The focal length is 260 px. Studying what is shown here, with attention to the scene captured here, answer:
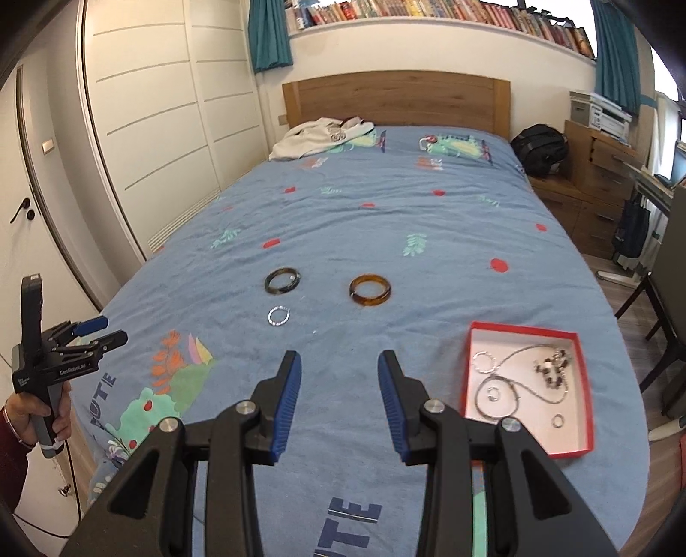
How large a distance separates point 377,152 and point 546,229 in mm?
902

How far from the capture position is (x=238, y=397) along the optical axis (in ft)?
1.180

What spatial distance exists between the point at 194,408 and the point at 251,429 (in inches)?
14.59

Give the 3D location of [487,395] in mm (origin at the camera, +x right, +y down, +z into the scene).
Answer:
(209, 150, 305)

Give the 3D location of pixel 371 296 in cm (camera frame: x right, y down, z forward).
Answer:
(5.8, 1.4, 47.3)

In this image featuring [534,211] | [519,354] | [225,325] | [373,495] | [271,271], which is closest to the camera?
[373,495]

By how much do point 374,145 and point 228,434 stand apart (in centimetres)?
143.9

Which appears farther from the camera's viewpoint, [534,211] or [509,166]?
[509,166]

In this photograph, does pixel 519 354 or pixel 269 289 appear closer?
pixel 519 354

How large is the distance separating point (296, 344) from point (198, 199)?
1339mm

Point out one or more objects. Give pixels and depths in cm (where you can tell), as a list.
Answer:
- white wardrobe (163, 128): 94.1 cm
- thin silver bangle (279, 317)
- chain necklace (509, 385)
- black bag (540, 148): 103.9 cm
- amber bangle (369, 290)
- wooden headboard (395, 99): 135.6 cm

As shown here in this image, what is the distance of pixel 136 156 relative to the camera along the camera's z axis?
2.786 ft

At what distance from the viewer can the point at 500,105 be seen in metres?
1.125

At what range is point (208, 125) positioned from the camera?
1243 mm

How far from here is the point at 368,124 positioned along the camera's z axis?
4.312ft

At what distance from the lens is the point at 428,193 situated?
2.589ft

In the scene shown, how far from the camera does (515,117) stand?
3.795 feet

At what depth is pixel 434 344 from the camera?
1.254 ft
